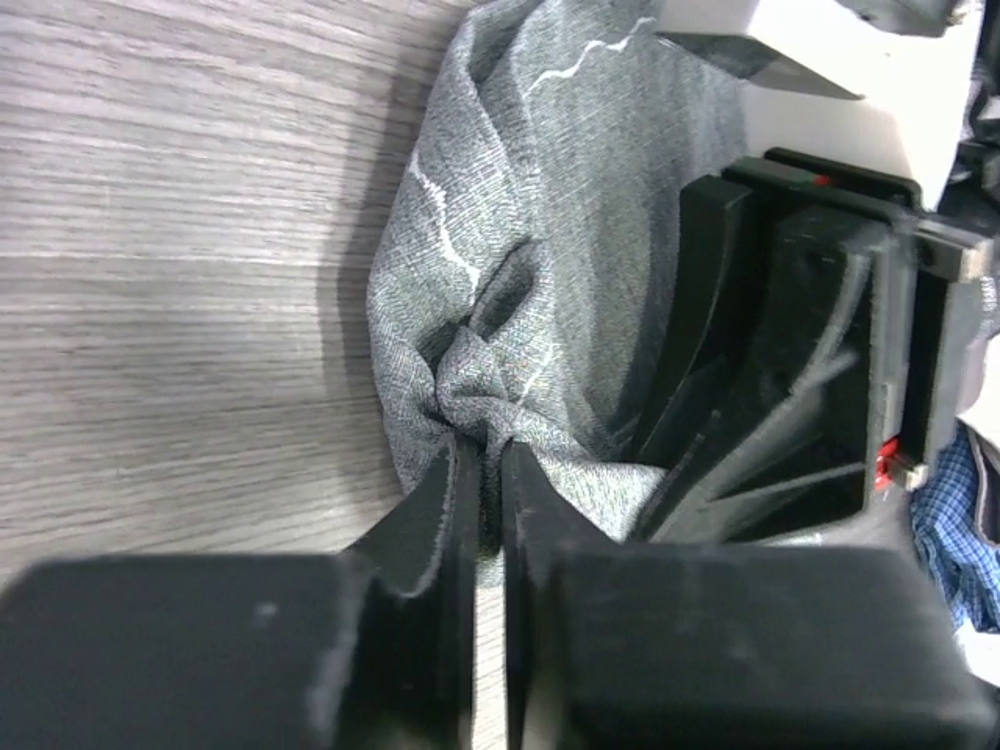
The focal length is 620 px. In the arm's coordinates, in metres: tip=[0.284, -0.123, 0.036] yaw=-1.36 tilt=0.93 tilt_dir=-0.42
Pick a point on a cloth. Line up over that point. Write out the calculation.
Cloth: at (522, 282)
Where the gripper would land: (433, 433)
Gap right in the image ~ 0.021 m
Gap up in the image ~ 0.041 m
Image right, in the arm's axes = (cos(yaw), sin(yaw)) = (cos(-1.36), sin(-1.36)) = (0.209, -0.978)
Image up, in the arm's axes = (-sin(yaw), cos(yaw)) = (0.978, 0.209)
Move = gap right * image right + gap up * image up = 0.021 * (0.209, -0.978) + 0.041 * (0.978, 0.209) = (0.044, -0.012) m
Goal = tip + move = (0.284, -0.123) + (0.044, -0.012) = (0.328, -0.135) m
Length of the move = sqrt(0.044**2 + (-0.012)**2) = 0.046 m
Lined up to begin with (within 0.02 m)? 0.046 >= 0.02, so no
